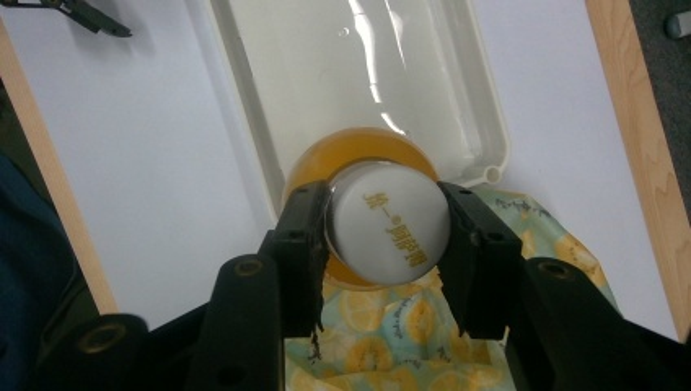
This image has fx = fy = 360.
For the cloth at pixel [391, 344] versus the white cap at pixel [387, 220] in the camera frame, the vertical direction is down.
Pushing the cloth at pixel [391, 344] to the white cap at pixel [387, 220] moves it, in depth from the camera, closer
